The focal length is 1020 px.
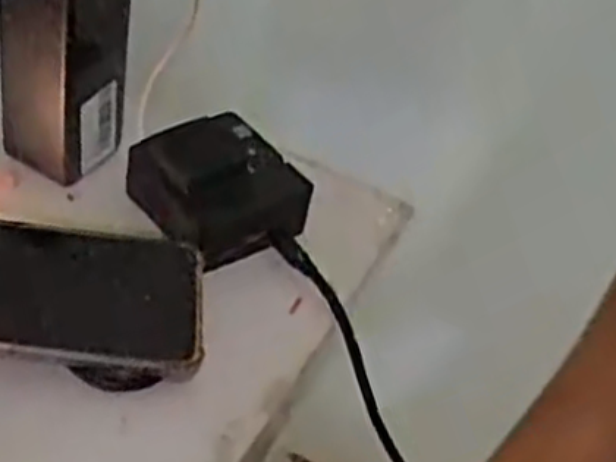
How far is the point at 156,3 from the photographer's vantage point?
52.4cm

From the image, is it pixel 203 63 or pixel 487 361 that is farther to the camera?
pixel 487 361

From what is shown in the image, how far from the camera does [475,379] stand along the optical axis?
0.812 m

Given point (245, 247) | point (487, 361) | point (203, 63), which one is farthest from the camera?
point (487, 361)

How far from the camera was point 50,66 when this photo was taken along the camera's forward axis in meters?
0.519

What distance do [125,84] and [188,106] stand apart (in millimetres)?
81

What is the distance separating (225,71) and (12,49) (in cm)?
15.0

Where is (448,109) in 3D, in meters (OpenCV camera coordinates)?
(0.092, -0.082, 0.736)

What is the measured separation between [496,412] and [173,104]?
374 millimetres

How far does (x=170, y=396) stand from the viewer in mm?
467

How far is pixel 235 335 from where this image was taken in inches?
19.74

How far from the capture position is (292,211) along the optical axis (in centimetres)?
54.8

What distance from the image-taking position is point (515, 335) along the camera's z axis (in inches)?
31.82

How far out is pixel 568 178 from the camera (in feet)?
2.560

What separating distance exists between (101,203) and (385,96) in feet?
0.746

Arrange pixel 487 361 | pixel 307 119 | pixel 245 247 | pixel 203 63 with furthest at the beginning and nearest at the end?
pixel 487 361, pixel 307 119, pixel 203 63, pixel 245 247

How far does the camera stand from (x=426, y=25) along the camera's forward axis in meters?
0.689

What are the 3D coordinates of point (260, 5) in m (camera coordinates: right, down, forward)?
(-0.029, -0.129, 0.598)

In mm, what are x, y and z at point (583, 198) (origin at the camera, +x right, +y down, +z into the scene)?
(190, -21, 786)

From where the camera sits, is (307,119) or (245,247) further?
(307,119)

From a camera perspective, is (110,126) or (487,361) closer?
(110,126)

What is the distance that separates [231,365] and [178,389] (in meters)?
0.030
